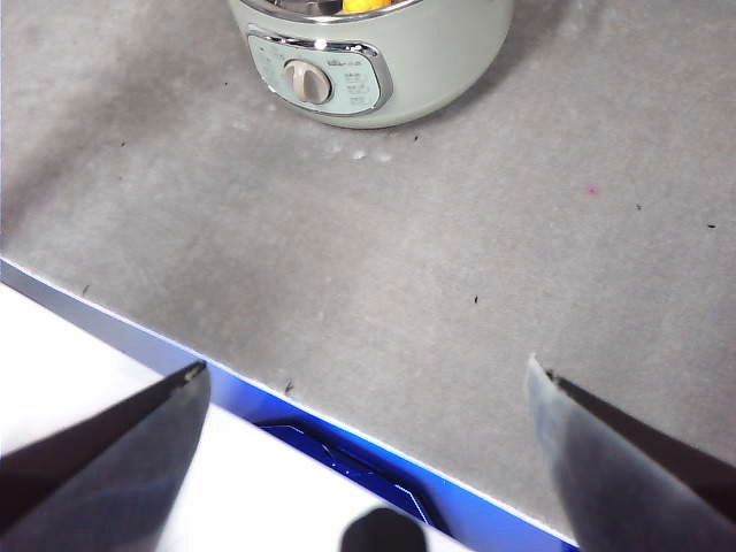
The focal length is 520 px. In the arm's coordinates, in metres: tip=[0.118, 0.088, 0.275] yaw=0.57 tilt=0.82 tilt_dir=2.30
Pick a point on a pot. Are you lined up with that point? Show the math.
Pot: pixel (380, 52)
Spot straight below the gripper: (435, 477)
Gap right in the picture: about -0.024 m
Gap up in the picture: about 0.280 m
Picture right, in the arm's axes = (cos(yaw), sin(yaw)) = (cos(0.57), sin(0.57)) = (0.842, 0.540)
Picture up, in the arm's axes = (-sin(yaw), cos(yaw)) = (-0.540, 0.842)
Move = gap right * picture right + gap up * picture up = -0.024 * (0.842, 0.540) + 0.280 * (-0.540, 0.842) = (-0.171, 0.223) m
New position = tip + move = (0.118, 0.088) + (-0.171, 0.223) = (-0.053, 0.311) m
Distance to move = sqrt((-0.171)^2 + 0.223^2) = 0.281 m
Lined up (within 0.02 m)? 0.281 >= 0.02, so no
